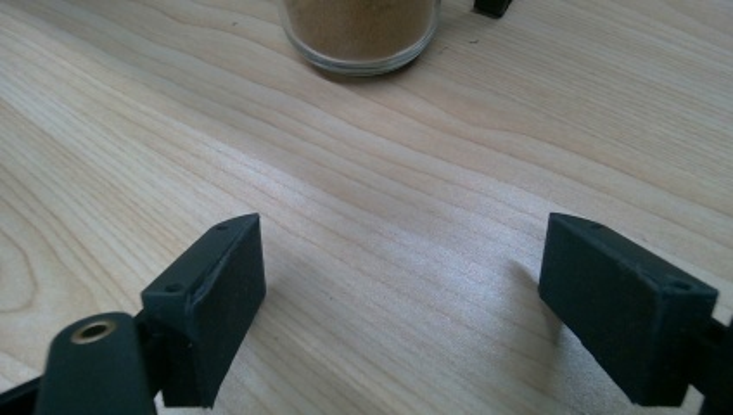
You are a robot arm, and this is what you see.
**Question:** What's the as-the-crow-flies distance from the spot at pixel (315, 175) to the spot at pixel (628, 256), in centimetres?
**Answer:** Roughly 9 cm

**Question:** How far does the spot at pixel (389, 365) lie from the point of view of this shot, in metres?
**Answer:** Roughly 0.10 m

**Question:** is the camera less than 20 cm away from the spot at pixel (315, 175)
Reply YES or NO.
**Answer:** YES

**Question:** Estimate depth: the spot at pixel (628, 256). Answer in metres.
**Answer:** Roughly 0.07 m

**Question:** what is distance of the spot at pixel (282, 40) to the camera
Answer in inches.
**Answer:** Roughly 6 in

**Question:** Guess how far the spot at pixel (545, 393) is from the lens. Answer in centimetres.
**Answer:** Roughly 10 cm

